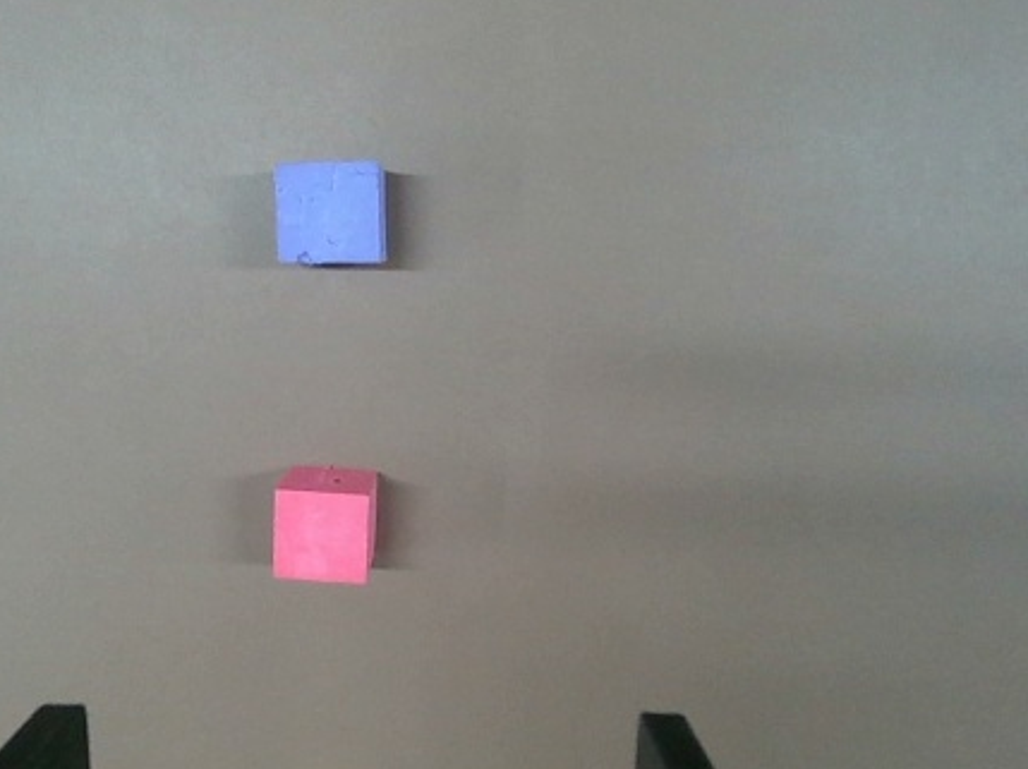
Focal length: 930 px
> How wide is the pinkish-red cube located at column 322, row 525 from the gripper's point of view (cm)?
about 6.7 cm
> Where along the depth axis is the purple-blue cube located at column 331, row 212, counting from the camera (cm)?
about 55.0 cm
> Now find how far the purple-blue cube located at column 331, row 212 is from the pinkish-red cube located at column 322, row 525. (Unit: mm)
about 193 mm
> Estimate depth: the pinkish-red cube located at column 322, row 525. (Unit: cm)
about 58.5 cm
